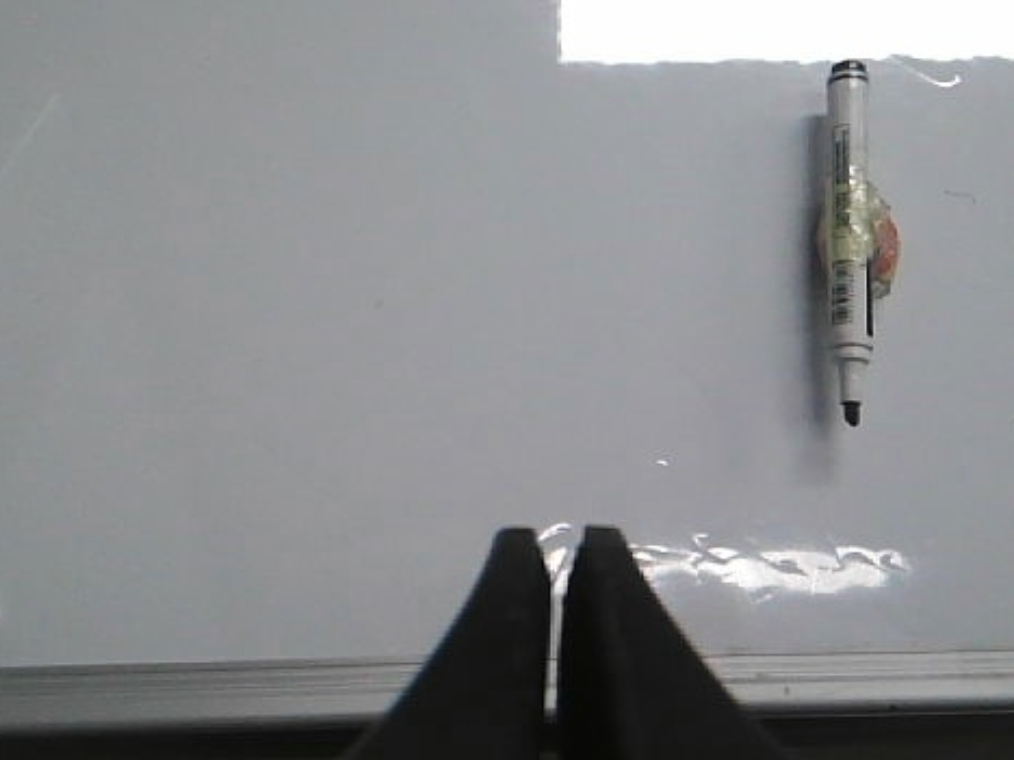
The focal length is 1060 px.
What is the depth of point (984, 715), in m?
0.36
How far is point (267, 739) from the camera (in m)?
0.34
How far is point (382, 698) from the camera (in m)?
0.34
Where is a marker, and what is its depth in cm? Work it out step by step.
Position in the image: (848, 182)
Edge pixels: (849, 61), (849, 423)
Apparent size = 423 - 61 = 362 px
Physical size ~ 13.5 cm
Distance from the camera = focal length * physical size / apparent size = 1060 * 13.5 / 362 = 39.5 cm
